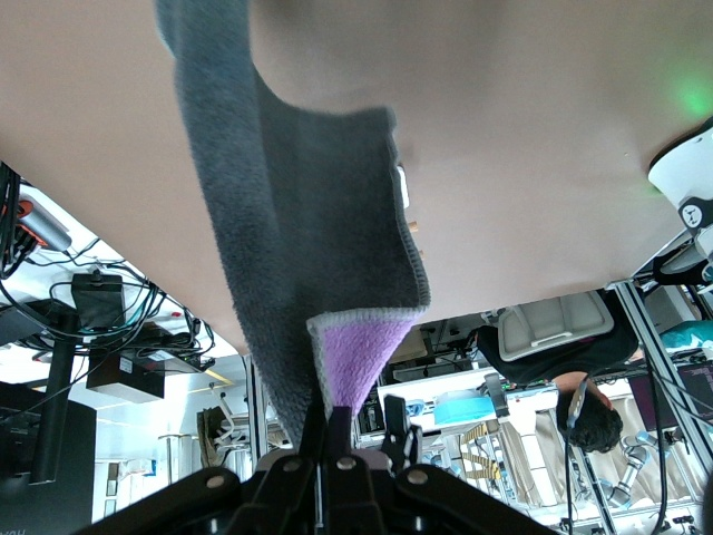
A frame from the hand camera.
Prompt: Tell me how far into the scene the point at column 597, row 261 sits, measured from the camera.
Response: 104.4 centimeters

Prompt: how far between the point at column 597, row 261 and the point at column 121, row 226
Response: 102.4 centimeters

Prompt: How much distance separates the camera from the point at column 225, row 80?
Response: 22.6 centimeters

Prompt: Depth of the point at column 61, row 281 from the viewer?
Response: 78.6 centimeters

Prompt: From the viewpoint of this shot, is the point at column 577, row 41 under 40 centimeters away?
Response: no

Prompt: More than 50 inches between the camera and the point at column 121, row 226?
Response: no

